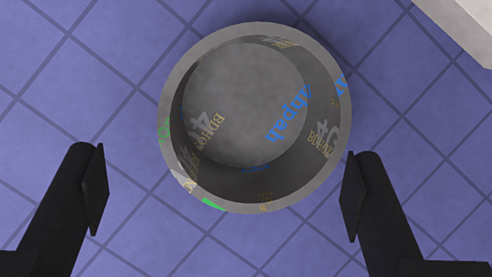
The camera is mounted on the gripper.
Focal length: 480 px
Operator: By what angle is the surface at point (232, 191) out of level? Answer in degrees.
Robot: approx. 79 deg
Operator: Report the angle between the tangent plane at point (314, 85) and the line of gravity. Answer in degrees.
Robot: approx. 13 deg
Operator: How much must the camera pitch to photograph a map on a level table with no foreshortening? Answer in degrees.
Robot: approx. 19 deg
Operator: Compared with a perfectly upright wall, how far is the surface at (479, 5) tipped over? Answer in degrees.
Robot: approx. 90 deg
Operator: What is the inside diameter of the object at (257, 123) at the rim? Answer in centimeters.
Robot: approx. 6.8 cm
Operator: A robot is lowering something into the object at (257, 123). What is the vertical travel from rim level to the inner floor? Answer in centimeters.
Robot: approx. 2.8 cm
